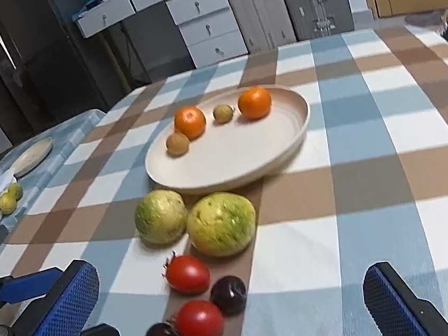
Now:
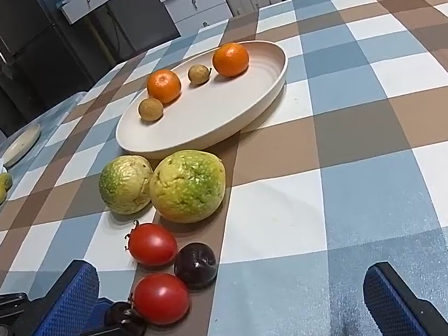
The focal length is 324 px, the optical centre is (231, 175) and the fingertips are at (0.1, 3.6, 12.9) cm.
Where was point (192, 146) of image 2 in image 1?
[223, 188]
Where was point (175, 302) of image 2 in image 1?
[212, 325]
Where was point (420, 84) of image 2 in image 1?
[426, 141]
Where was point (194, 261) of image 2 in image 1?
[230, 291]
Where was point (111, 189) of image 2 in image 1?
[148, 221]
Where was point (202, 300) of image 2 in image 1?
[233, 324]
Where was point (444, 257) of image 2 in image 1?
[436, 295]
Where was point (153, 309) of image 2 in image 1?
[192, 331]
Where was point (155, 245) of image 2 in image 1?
[192, 275]
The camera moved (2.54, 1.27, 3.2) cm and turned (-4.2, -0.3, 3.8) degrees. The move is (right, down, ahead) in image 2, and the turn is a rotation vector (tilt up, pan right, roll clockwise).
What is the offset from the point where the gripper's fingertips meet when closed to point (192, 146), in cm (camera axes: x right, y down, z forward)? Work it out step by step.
Same point in image 1: (223, 188)
Lens distortion: small
Corrected for the turn = (223, 188) rotated by (4.2, 0.3, -3.8) degrees = (225, 165)
Parallax in x = 225 - 192 = 33 px
Pixels from centre = 225 - 231 = -6 px
Depth = (focal length × move right - pixels from centre × move ahead) / parallax = (324 × 2.54 - (-6) × 3.2) / 33 = (822.96 - (-19.2)) / 33 = 842.16 / 33 = 25.5 cm
Right of the camera = (x - centre x) × depth / focal length = (192 - 231) × 25.5 / 324 = -3.1 cm
Down from the camera = (y - centre y) × depth / focal length = (146 - 175) × 25.5 / 324 = -2.3 cm
From the fingertips = (right, down, depth) - fingertips = (-3.1, -2.3, 25.5) - (0.1, 3.6, 12.9) = (-3.2, -5.9, 12.6) cm
If I closed now, would that point be between the fingertips? no
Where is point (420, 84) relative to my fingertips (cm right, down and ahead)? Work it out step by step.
Same point in image 1: (426, 141)
Lens distortion: too large to triangulate
Estimated depth ≈ 23.2 cm
Right of the camera ≈ 16.0 cm
Down from the camera ≈ -7.7 cm
From the fingertips = (right, down, depth) - fingertips = (16.0, -7.7, 23.2) - (0.1, 3.6, 12.9) = (15.9, -11.3, 10.3) cm
If I closed now, would that point be between the fingertips? no
